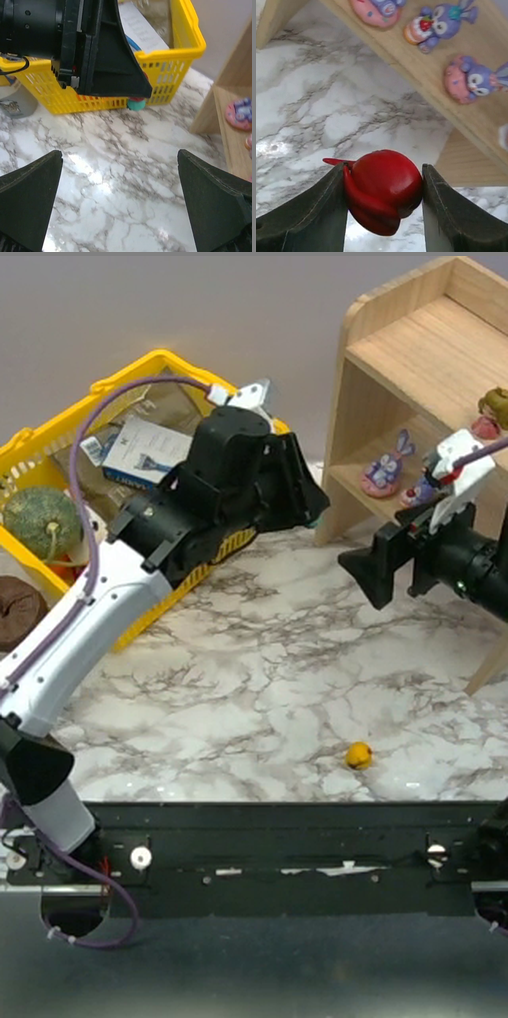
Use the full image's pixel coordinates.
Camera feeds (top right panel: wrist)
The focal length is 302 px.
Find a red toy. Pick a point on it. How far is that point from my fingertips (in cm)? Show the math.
Where the fingertips would meet: pixel (385, 170), depth ≈ 14.9 cm
Red toy: pixel (381, 194), depth ≈ 12.1 cm
Forward = object depth − fingertip depth = 12.1 − 14.9 = -2.8 cm
Right of the fingertips ≈ 0.0 cm
Down from the fingertips ≈ 0.6 cm
Total distance = √(forward² + right² + down²) = √((-2.8)² + 0.0² + 0.6²) = 2.9 cm
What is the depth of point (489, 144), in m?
0.387
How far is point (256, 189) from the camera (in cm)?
43.0
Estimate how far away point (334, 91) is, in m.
0.516
